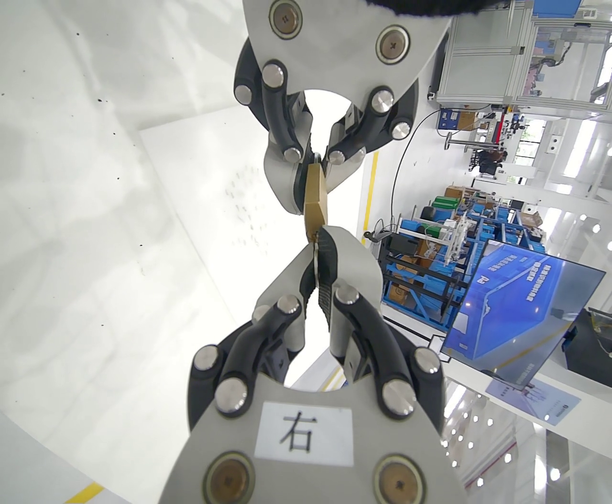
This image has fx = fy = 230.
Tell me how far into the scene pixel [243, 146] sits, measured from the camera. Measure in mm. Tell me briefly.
Around 263 millimeters.
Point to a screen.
[517, 309]
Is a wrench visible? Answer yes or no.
no
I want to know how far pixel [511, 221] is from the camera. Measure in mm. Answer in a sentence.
I'd say 4886 millimeters.
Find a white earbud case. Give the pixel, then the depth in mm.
The camera can't see the white earbud case from here.
